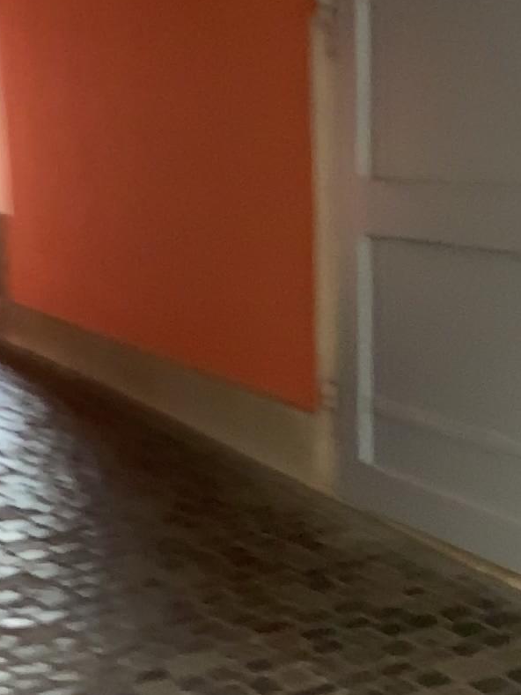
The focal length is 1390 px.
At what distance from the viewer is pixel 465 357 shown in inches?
150

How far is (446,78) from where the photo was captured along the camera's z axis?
3743mm

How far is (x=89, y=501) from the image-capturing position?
444 centimetres

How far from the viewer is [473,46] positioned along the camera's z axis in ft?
11.9

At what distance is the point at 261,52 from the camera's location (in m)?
4.59

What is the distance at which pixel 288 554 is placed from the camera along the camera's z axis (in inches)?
157

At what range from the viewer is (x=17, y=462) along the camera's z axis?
4865 millimetres

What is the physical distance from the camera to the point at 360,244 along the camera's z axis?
419cm

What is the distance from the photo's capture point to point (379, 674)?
3.22 meters
